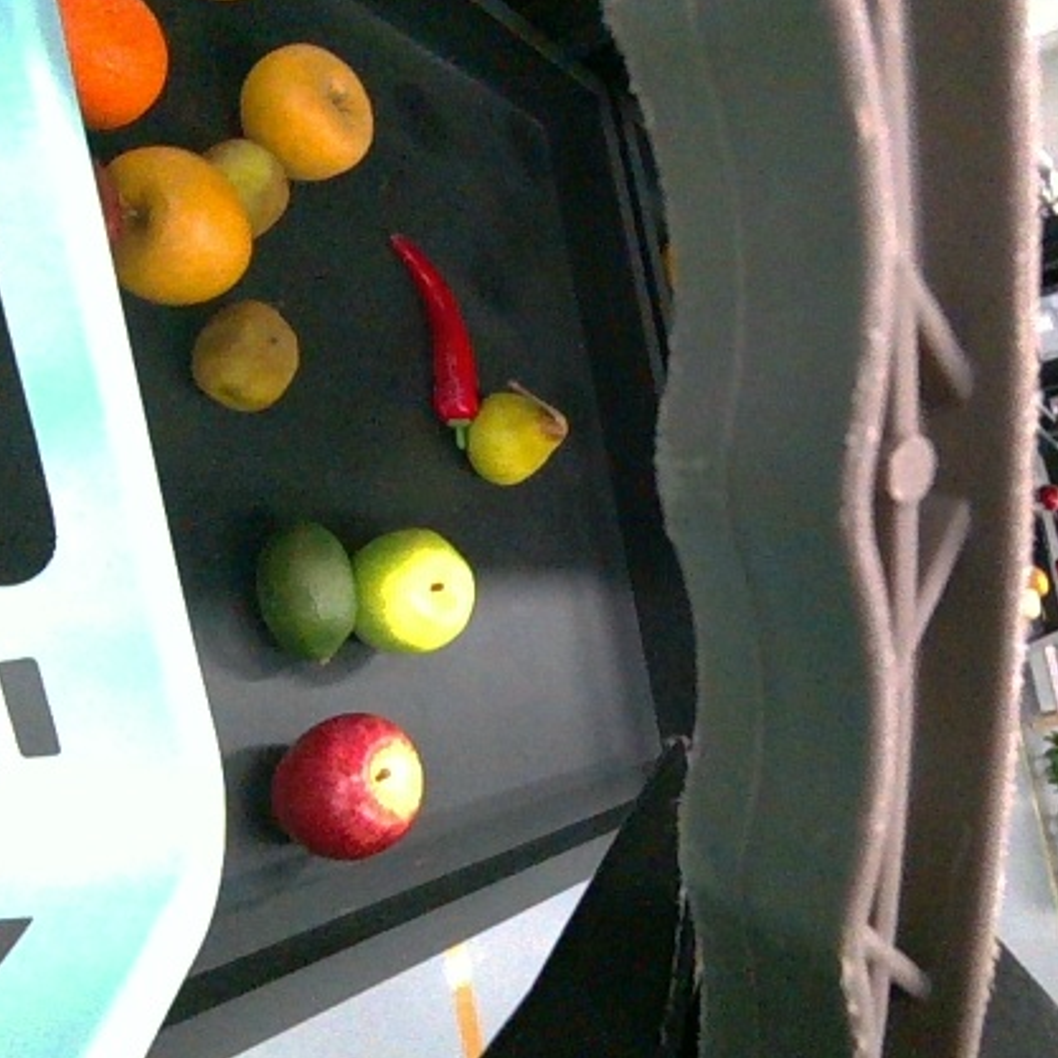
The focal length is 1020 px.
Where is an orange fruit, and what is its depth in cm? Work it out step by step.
Location: (183, 247)
Edges: (178, 152), (183, 304)
Size in the image = √((183 - 178)² + (304 - 152)²) = 152 px
Physical size ≈ 7.7 cm
Distance = focal length · physical size / size in the image = 1020 · 7.7 / 152 = 51.7 cm
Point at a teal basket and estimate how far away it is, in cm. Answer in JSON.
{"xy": [31, 861], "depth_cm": 23.0}
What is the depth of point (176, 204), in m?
0.510
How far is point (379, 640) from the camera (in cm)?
61.8
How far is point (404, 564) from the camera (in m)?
0.610
